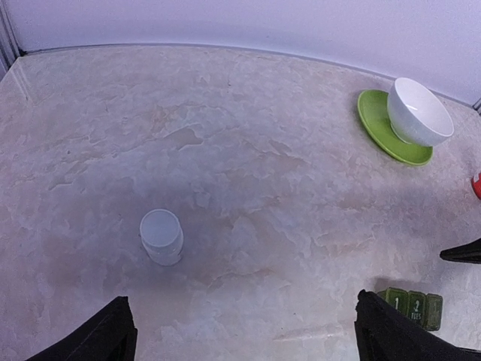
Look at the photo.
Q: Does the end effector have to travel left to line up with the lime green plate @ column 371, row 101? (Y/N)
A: N
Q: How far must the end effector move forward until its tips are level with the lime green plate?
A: 33.0cm
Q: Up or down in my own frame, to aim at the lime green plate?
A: up
